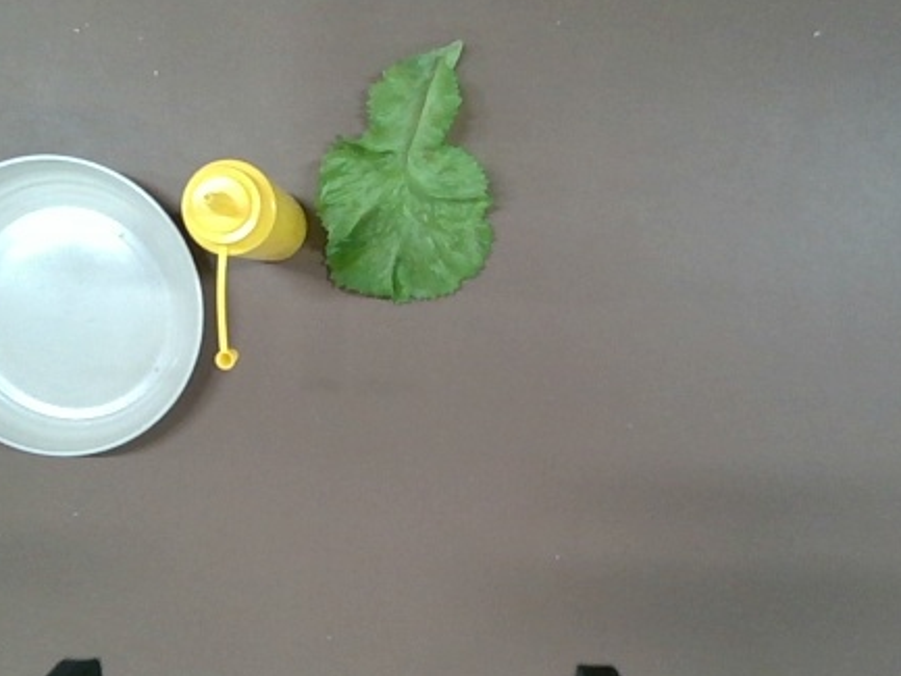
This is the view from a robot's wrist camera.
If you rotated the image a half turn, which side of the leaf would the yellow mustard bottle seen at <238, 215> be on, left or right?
right

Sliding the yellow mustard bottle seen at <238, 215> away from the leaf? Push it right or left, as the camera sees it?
left

